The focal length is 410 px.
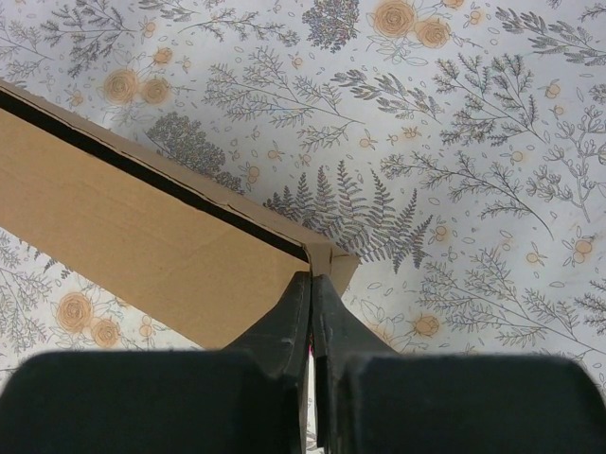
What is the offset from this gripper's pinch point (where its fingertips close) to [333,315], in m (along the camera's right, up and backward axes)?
(0.004, -0.001, 0.050)

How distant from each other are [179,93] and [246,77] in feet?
0.24

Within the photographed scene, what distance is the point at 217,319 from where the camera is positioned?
19.4 cm

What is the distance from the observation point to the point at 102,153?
225 mm

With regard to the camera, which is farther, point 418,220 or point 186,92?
point 186,92

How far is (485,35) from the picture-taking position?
0.38 metres

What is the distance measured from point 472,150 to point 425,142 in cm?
4.2

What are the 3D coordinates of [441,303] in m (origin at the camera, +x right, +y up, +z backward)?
(0.120, -0.066, -0.350)

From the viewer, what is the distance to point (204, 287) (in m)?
0.20

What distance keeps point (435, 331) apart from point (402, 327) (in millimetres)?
27

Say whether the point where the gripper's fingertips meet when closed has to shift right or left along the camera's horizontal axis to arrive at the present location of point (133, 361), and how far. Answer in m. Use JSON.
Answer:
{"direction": "left", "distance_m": 0.017}

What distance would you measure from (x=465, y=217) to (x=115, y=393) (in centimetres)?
36.2

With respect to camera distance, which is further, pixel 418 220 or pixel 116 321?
pixel 116 321

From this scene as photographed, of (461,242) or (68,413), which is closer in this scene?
(68,413)

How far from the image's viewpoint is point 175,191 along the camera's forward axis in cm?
21.9

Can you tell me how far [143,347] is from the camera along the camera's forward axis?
0.39 meters

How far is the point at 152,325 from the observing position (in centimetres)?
39.5

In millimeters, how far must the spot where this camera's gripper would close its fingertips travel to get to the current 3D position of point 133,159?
121

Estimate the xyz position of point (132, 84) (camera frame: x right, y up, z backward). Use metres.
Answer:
(-0.180, 0.150, -0.435)

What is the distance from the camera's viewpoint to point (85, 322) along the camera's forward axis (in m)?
0.41

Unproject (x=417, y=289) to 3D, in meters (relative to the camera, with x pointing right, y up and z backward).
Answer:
(0.100, -0.055, -0.355)

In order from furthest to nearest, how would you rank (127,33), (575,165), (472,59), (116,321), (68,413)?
(127,33), (116,321), (472,59), (575,165), (68,413)

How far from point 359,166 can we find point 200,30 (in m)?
0.22

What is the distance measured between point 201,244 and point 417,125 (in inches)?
10.14

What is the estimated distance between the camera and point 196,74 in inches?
16.68

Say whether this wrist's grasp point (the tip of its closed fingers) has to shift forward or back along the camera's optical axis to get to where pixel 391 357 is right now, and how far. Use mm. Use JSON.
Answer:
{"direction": "back", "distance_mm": 116}

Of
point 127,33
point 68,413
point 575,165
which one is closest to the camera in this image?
point 68,413
